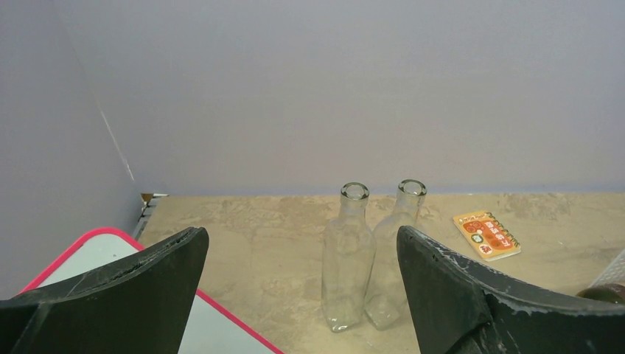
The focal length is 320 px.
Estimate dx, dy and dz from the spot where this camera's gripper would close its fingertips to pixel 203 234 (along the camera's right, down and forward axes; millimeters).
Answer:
(-44, 0, -3)

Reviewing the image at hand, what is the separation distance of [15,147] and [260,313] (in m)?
0.41

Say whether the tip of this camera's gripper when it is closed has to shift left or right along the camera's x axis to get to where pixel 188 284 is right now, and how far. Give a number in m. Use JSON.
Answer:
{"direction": "left", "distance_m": 0.044}

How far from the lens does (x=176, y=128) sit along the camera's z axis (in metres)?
0.61

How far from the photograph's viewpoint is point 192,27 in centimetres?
49.7

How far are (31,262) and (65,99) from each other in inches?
9.90

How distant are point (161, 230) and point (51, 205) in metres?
0.19

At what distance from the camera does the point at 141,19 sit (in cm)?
49.0

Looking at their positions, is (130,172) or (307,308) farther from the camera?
(130,172)

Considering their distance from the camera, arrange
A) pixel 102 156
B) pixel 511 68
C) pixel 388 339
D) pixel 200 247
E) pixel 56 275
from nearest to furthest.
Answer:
pixel 200 247 → pixel 56 275 → pixel 388 339 → pixel 511 68 → pixel 102 156

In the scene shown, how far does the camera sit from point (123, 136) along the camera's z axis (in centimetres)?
62.1

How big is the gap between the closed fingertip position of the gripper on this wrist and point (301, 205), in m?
0.54

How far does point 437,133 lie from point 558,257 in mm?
316

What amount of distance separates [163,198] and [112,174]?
0.383ft

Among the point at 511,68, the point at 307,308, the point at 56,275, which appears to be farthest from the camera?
the point at 511,68

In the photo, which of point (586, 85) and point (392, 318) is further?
point (586, 85)

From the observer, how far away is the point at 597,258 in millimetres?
573

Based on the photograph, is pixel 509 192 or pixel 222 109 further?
pixel 509 192

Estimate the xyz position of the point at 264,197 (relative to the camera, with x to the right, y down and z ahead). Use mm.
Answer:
(-116, 38, 706)

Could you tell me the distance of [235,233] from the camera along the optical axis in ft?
2.05

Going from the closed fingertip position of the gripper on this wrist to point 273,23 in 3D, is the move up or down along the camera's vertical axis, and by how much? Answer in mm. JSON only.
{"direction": "up", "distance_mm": 270}

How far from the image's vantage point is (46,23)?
1.527 feet

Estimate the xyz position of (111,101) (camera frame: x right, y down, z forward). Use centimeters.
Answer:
(-37.6, -14.4, 57.4)

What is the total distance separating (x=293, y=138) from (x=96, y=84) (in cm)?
36.2

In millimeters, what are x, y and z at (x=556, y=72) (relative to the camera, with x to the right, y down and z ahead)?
(419, -188, 549)

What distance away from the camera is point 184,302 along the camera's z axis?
0.404ft

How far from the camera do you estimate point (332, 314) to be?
1.509 ft
